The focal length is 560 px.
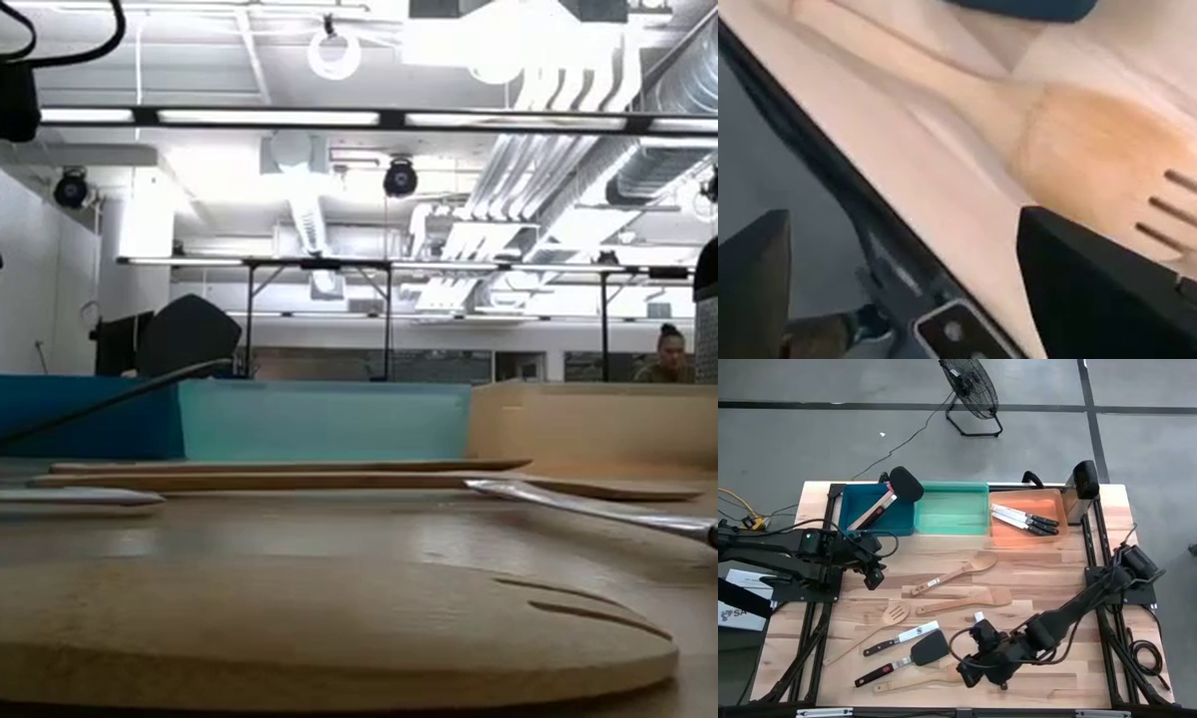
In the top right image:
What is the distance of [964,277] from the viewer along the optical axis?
0.985 ft

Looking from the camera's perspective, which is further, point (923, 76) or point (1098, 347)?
point (923, 76)

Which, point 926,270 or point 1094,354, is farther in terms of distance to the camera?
point 926,270

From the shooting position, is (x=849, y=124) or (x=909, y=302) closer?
(x=909, y=302)

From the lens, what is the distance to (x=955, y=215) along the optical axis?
299 millimetres

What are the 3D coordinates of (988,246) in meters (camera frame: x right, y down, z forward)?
(0.014, 0.033, 0.291)

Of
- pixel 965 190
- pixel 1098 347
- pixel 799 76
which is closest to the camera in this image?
pixel 1098 347

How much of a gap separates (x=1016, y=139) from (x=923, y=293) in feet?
0.32

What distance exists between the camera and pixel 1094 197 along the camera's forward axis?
25.3 cm

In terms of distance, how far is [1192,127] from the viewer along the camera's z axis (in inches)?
9.40

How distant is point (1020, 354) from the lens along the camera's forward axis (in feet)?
0.94

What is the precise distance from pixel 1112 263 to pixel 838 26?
27.5 cm

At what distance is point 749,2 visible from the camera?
1.205 ft

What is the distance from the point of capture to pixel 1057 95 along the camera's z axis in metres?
0.26

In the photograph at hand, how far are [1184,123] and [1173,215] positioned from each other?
0.123ft

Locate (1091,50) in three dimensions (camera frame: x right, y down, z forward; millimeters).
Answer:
(58, -57, 255)

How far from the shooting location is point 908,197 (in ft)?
1.03

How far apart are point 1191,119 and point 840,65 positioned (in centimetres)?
19.1

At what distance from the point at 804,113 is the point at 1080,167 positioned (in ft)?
0.60

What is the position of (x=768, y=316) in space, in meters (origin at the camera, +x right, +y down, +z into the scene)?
(-0.029, 0.021, 0.084)

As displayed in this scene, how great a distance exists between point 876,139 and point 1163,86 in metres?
0.15

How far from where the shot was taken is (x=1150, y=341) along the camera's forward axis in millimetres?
73

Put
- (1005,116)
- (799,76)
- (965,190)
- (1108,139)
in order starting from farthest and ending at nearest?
1. (799,76)
2. (965,190)
3. (1005,116)
4. (1108,139)
